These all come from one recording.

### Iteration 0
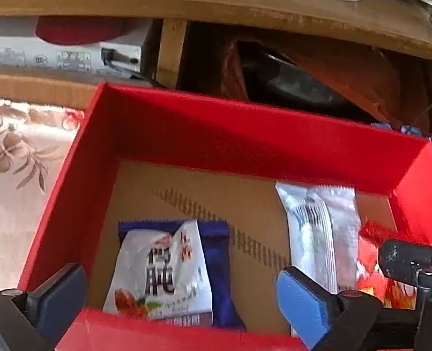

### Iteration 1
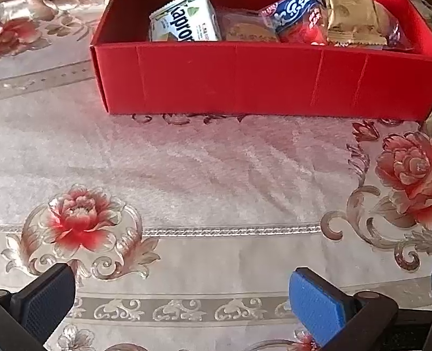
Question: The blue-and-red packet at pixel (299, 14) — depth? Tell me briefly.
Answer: Looks like 34.7 centimetres.

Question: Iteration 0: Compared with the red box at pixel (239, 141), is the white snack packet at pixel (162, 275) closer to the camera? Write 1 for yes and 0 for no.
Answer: 1

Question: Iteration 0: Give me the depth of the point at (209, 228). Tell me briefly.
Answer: 28.9 centimetres or so.

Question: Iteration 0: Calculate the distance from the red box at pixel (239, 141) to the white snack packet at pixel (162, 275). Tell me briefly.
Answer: About 13.5 centimetres, straight-line.

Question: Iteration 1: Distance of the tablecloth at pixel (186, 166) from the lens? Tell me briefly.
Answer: 29.3 centimetres.

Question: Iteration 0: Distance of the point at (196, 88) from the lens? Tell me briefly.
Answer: I'd say 41.5 centimetres.

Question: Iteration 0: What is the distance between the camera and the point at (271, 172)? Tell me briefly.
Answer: Looks like 34.1 centimetres.

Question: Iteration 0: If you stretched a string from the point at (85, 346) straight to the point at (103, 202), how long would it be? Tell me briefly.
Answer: roughly 12.2 centimetres

